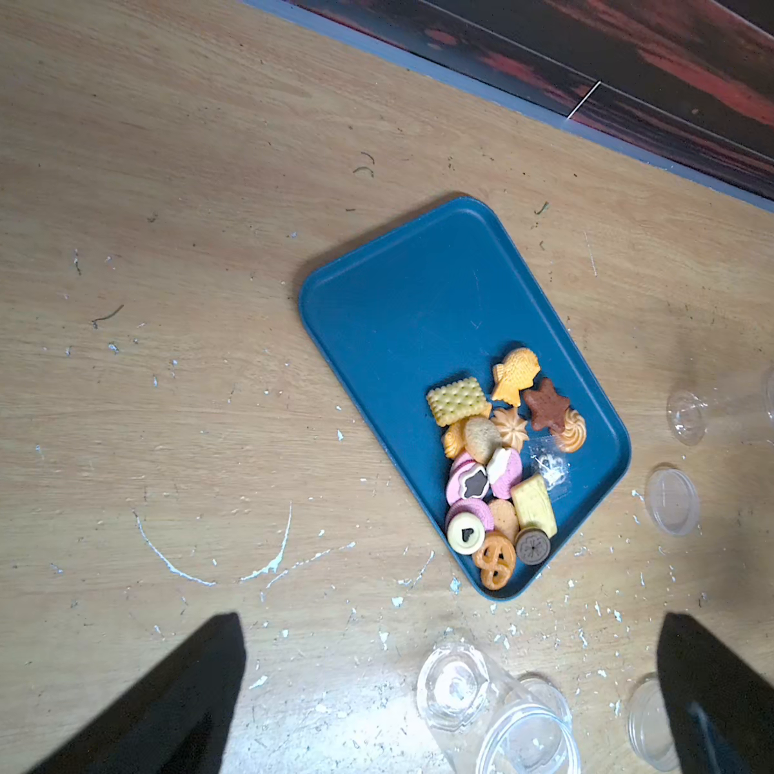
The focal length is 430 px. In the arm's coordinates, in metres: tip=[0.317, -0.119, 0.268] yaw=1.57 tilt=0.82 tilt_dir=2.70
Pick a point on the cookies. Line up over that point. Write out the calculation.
Cookies: at (507, 469)
Going straight down, the gripper lands at: (300, 549)
Gap right in the picture ≈ 0.168 m
Gap up in the picture ≈ 0.060 m
Picture right, in the arm's axes = (cos(yaw), sin(yaw)) = (cos(1.57), sin(1.57)) = (0.001, 1.000)
Picture up, in the arm's axes = (-sin(yaw), cos(yaw)) = (-1.000, 0.001)
Move = gap right × picture right + gap up × picture up = 0.168 × (0.001, 1.000) + 0.060 × (-1.000, 0.001) = (-0.060, 0.168) m
Goal = tip + move = (0.317, -0.119) + (-0.060, 0.168) = (0.257, 0.049) m
Distance to move = √((-0.060)² + 0.168²) = 0.178 m
Already lined up (within 0.02 m)? 0.178 ≥ 0.02, so no
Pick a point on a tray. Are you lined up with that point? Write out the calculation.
Tray: at (413, 301)
Going straight down, the gripper lands at: (300, 549)
Gap right in the picture ≈ 0.082 m
Gap up in the picture ≈ 0.199 m
Picture right, in the arm's axes = (cos(yaw), sin(yaw)) = (cos(1.57), sin(1.57)) = (0.001, 1.000)
Picture up, in the arm's axes = (-sin(yaw), cos(yaw)) = (-1.000, 0.001)
Move = gap right × picture right + gap up × picture up = 0.082 × (0.001, 1.000) + 0.199 × (-1.000, 0.001) = (-0.199, 0.082) m
Goal = tip + move = (0.317, -0.119) + (-0.199, 0.082) = (0.118, -0.037) m
Distance to move = √((-0.199)² + 0.082²) = 0.215 m
Lined up (within 0.02 m)? 0.215 ≥ 0.02, so no
